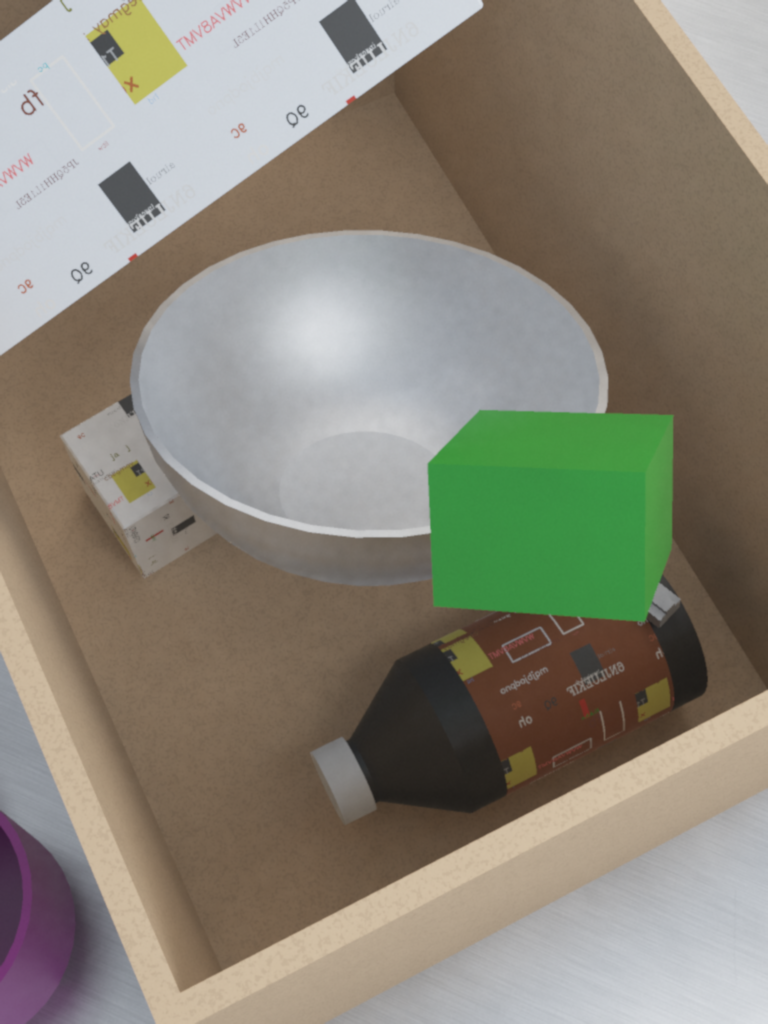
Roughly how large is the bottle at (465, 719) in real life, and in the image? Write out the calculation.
Actual span ≈ 14.9 cm
Edge pixels: (326, 790), (685, 610)
Span in pixels = √((685 − 326)² + (790 − 610)²) = 402 px
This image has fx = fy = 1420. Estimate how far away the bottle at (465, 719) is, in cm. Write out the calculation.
Depth = focal length × actual span / span in pixels = 1420 × 14.9 / 402 = 52.6 cm
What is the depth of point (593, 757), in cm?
57.1
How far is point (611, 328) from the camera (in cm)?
57.2
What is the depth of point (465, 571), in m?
0.389
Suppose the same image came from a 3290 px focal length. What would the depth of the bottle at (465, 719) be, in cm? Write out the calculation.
Depth = focal length × actual span / span in pixels = 3290 × 14.9 / 402 = 121.9 cm
